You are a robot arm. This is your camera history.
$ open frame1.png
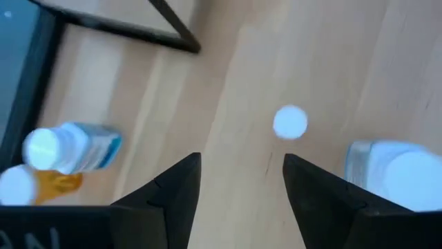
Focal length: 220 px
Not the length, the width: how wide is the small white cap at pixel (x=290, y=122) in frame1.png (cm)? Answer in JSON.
{"value_cm": 2.7}
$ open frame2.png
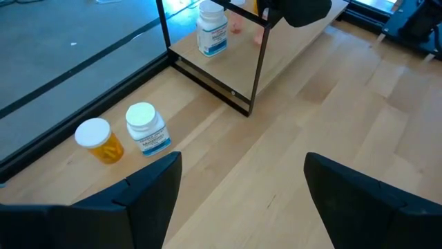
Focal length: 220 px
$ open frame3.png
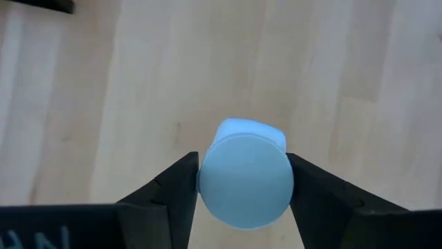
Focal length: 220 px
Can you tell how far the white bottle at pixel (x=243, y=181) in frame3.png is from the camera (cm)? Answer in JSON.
{"value_cm": 9.3}
